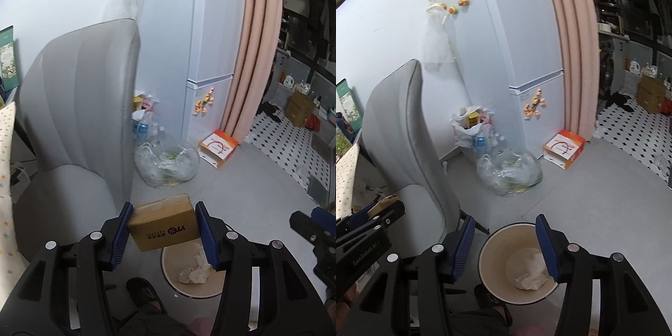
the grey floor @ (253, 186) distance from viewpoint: 1035 mm
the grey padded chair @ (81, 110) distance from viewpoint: 365 mm
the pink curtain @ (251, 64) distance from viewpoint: 747 mm
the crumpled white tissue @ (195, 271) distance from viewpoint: 521 mm
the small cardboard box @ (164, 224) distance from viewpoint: 99 mm
